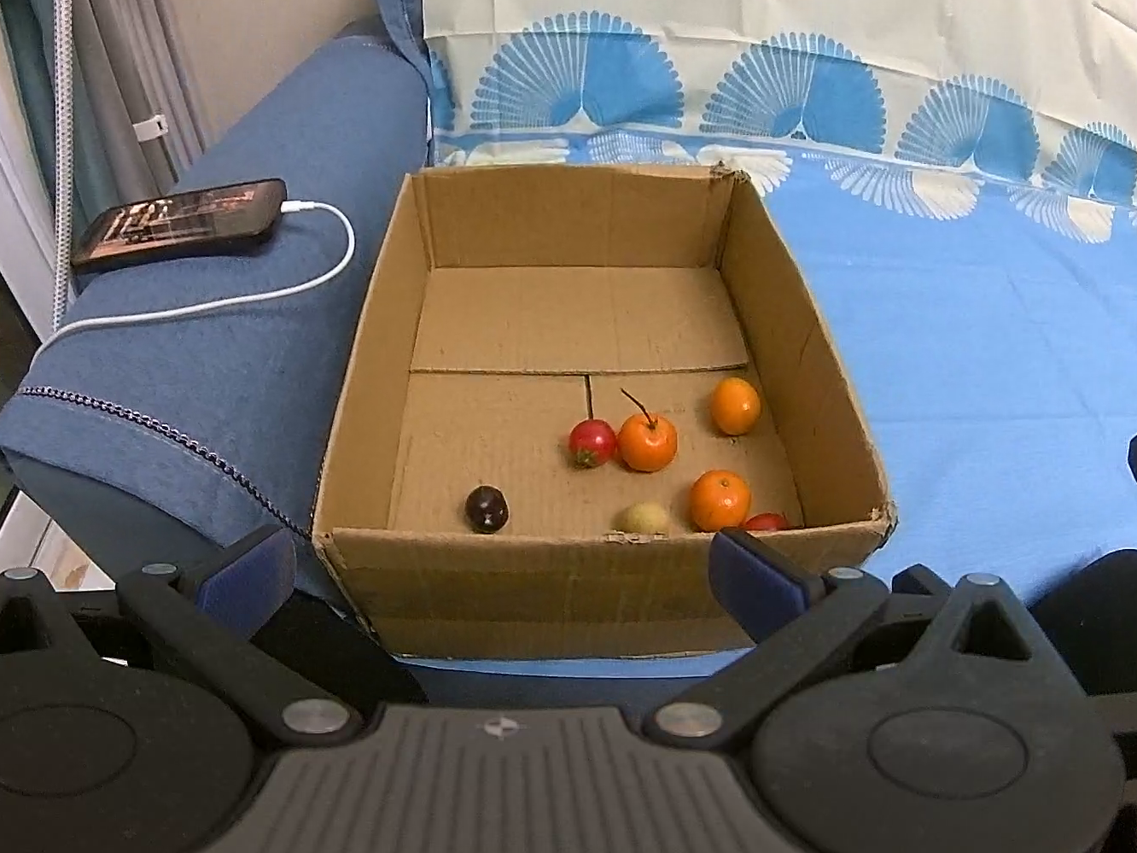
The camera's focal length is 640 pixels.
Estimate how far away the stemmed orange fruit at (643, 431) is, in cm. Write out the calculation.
Physical span ≈ 3.9 cm
Opposite edges: (619, 430), (678, 434)
Apparent span = √((678 − 619)² + (434 − 430)²) = 59 px
Depth = focal length × physical span ÷ apparent span = 640 × 3.9 ÷ 59 = 42.3 cm
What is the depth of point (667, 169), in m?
0.501
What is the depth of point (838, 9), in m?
0.641
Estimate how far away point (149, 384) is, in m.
0.312
